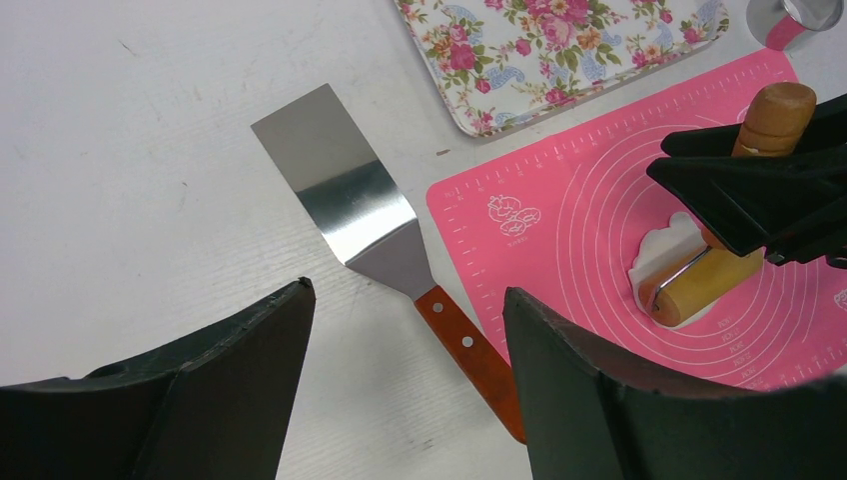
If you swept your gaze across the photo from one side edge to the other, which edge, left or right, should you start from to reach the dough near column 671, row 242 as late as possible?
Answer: Left
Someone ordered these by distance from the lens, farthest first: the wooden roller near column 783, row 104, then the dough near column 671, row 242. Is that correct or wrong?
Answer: Wrong
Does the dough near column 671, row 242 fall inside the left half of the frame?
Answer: No
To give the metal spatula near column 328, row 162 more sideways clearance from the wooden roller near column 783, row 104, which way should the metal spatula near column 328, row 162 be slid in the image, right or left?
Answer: Left
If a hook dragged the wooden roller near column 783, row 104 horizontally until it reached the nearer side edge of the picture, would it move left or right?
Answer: Right
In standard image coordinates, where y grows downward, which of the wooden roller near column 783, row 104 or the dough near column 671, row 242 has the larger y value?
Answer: The dough
